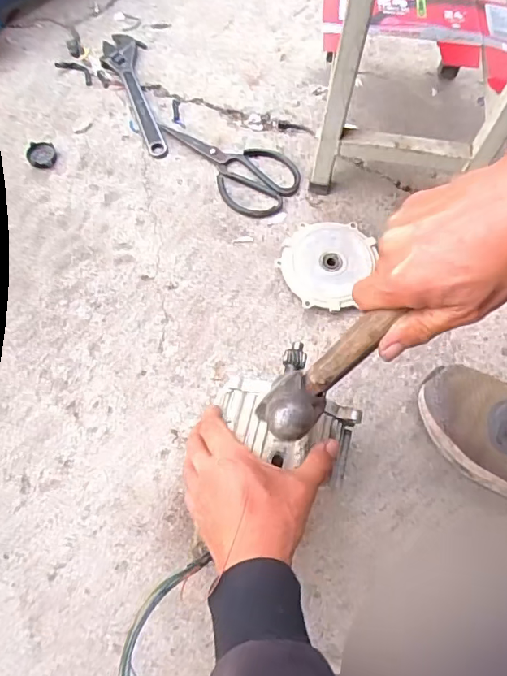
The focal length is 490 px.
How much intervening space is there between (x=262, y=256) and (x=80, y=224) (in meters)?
0.242

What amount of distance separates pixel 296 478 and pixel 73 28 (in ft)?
2.541

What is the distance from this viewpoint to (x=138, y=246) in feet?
2.092

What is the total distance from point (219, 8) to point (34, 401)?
0.687 metres

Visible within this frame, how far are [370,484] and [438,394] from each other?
12.3cm

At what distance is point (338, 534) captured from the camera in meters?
0.512

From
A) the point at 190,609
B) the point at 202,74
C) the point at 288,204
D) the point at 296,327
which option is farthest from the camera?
the point at 202,74

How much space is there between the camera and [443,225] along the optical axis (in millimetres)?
288

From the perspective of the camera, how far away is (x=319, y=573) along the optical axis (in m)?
0.498

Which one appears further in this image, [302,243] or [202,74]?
[202,74]

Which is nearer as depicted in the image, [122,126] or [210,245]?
[210,245]

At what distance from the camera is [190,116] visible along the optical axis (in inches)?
28.32

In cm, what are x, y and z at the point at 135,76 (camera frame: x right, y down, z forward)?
(-17.7, -39.0, 73.8)

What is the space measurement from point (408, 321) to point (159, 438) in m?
0.331

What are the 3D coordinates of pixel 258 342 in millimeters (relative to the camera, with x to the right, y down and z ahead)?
(6, 5, 598)

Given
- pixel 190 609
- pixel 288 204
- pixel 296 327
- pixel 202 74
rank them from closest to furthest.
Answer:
pixel 190 609
pixel 296 327
pixel 288 204
pixel 202 74

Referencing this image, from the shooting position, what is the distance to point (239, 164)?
2.254ft

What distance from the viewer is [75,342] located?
0.585 metres

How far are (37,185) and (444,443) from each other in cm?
60.5

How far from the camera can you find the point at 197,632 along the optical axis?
473 mm

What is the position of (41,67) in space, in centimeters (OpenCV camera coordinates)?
(-32.1, -40.9, 74.6)

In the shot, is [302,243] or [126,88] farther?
[126,88]

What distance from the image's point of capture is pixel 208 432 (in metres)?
0.421
